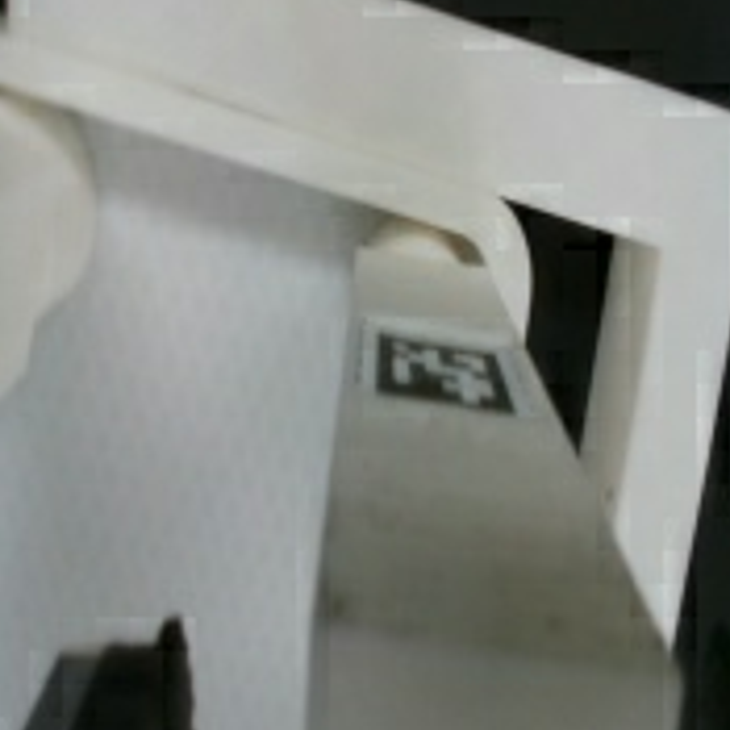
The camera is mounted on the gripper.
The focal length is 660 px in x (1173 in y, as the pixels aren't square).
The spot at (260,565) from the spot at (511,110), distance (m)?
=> 0.103m.
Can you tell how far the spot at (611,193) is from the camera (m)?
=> 0.156m.
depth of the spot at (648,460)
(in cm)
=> 16.7cm.
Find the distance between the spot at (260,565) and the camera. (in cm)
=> 19.7cm.
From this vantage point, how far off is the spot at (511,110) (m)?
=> 0.152m.
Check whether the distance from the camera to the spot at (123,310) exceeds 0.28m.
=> No.
